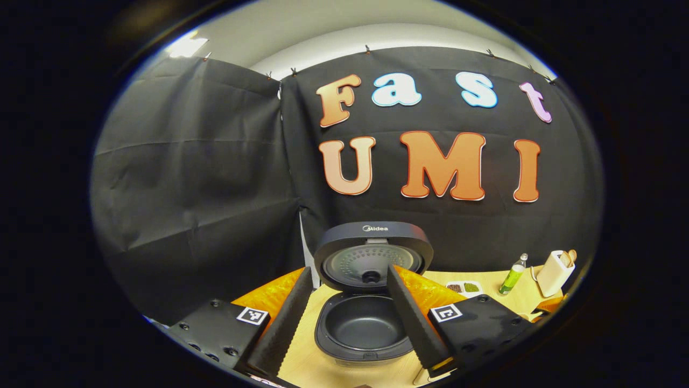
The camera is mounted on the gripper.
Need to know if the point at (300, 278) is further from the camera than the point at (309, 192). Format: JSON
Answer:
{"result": false}
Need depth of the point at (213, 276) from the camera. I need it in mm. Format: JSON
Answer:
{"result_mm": 485}
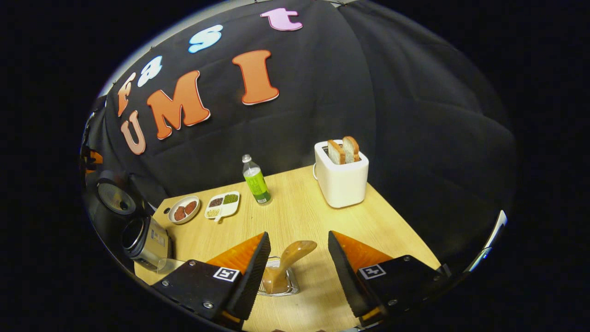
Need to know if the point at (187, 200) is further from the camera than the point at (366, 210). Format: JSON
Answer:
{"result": true}
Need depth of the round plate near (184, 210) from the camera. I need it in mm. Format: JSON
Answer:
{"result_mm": 557}
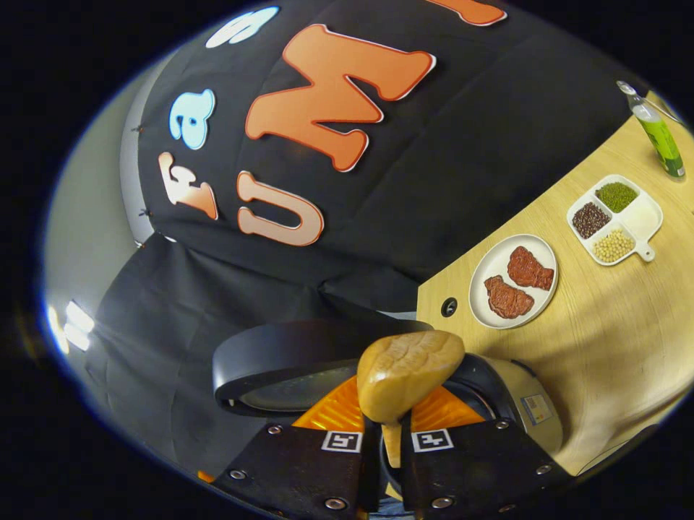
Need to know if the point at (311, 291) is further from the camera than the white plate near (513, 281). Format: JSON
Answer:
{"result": true}
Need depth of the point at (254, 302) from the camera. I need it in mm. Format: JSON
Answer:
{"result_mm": 902}
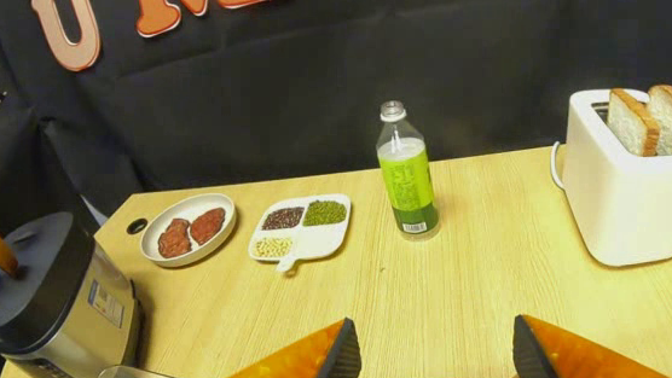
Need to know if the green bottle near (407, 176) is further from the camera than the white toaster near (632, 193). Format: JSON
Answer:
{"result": true}
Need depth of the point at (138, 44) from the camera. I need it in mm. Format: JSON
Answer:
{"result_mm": 715}
